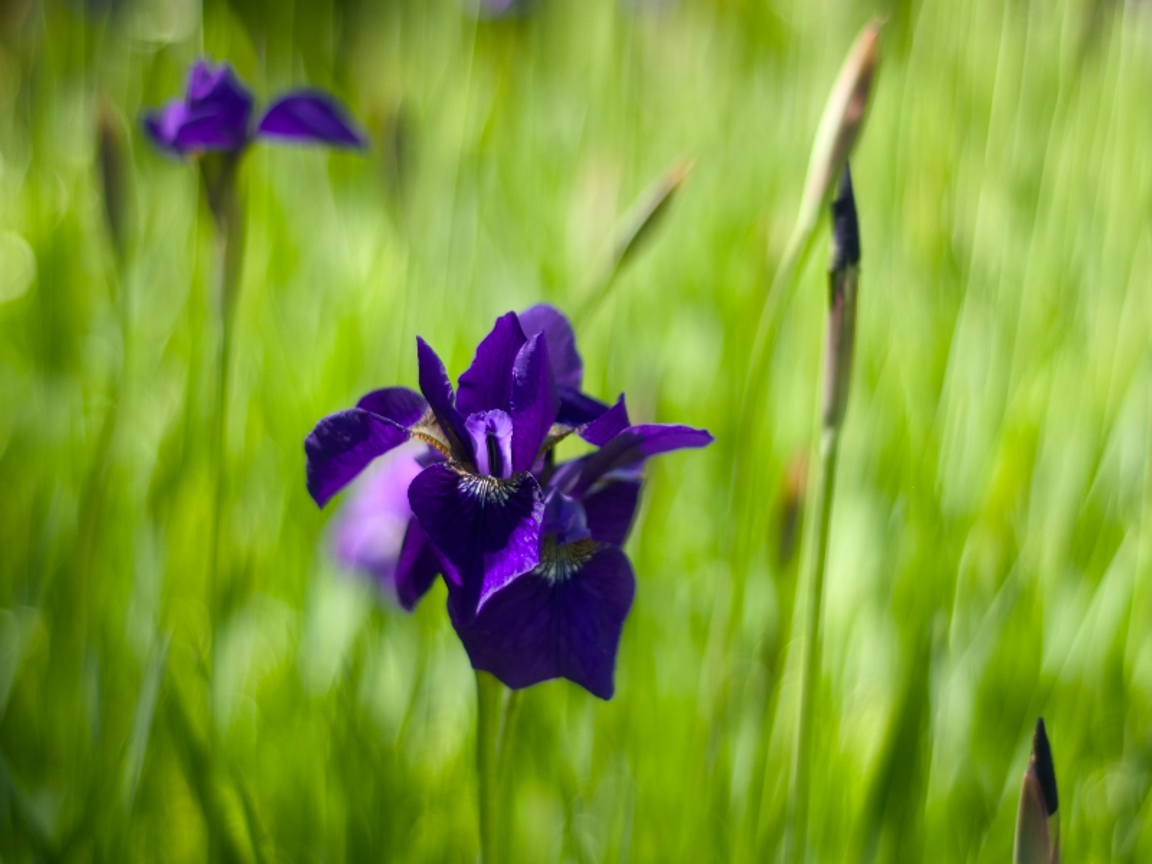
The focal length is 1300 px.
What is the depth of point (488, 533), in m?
0.278
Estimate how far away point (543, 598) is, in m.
0.289
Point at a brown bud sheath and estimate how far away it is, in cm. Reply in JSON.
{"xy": [841, 304], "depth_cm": 31.8}
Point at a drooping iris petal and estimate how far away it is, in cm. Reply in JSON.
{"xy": [555, 622], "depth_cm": 28.5}
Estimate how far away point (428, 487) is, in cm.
28.1
